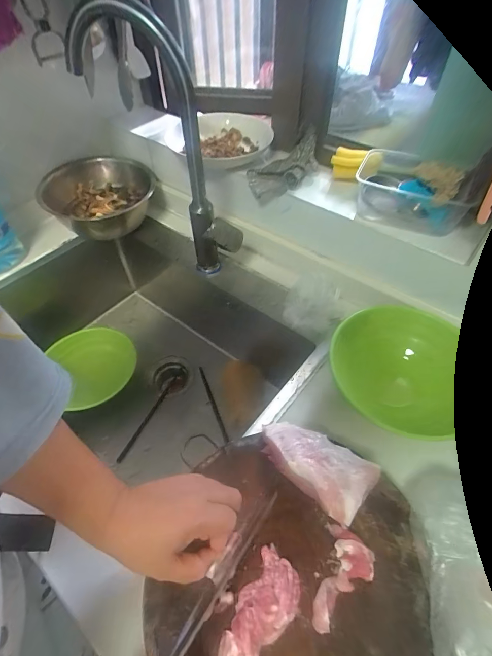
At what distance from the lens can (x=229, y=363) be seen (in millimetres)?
746

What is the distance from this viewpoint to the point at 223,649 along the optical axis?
0.289 m

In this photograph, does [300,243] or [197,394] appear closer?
[300,243]

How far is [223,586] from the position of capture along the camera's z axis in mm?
327

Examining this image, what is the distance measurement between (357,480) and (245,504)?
0.408 feet

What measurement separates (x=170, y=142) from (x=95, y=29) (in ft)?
0.863

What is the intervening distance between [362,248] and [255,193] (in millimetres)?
213

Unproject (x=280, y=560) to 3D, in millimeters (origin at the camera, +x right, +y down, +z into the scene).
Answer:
(34, 231, 338)

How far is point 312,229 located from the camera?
1.902 ft

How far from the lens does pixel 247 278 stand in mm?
669

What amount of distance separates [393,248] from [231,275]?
0.306m

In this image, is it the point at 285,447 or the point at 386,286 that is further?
the point at 386,286

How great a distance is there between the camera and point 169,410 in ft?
2.361

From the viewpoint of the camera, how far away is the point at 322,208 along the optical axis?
0.541m

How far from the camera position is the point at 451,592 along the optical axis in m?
0.298

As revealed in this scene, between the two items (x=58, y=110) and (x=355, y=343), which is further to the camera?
(x=58, y=110)

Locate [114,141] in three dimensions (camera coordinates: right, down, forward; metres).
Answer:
(-0.301, -0.428, 0.782)

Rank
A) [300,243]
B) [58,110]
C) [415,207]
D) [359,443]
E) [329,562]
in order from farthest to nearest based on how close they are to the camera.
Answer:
[58,110], [300,243], [415,207], [359,443], [329,562]

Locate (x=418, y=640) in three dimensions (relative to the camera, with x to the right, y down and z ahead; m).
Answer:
(0.153, 0.277, 0.302)

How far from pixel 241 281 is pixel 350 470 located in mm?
412

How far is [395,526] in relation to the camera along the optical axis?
35.7 cm

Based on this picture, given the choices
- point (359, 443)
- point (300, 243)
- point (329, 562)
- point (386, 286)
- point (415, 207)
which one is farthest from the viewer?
point (300, 243)

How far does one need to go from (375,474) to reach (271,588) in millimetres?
150
